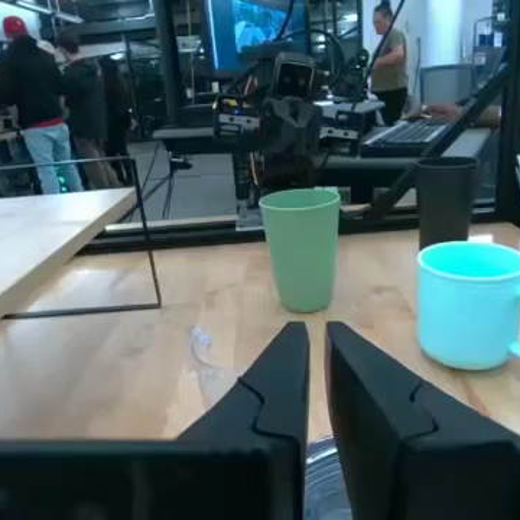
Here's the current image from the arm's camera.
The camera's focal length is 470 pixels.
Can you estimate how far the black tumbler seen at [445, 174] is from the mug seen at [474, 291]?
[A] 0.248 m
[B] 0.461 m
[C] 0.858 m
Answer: [A] 0.248 m
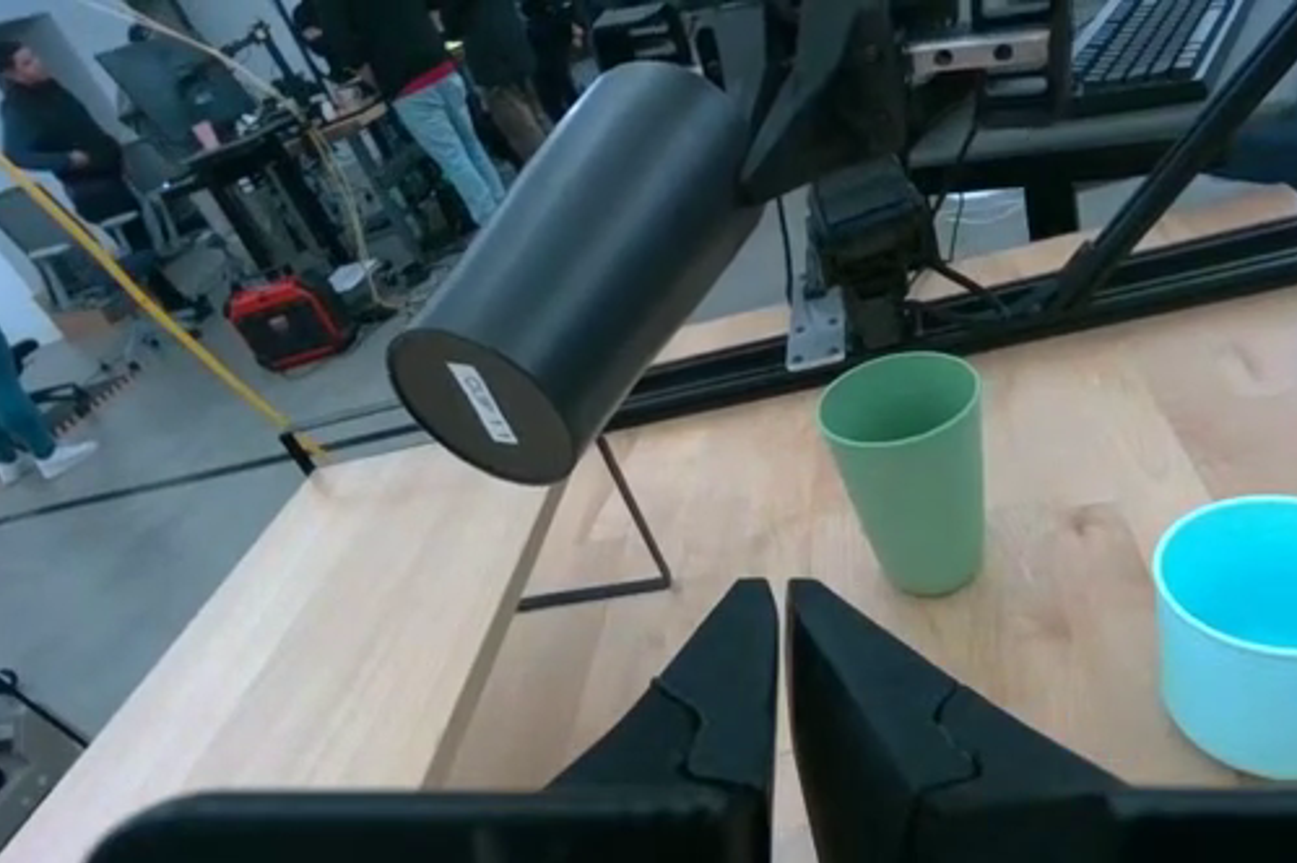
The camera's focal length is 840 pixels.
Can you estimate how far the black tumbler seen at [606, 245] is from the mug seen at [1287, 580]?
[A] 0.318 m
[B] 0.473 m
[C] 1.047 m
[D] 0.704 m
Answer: [A] 0.318 m
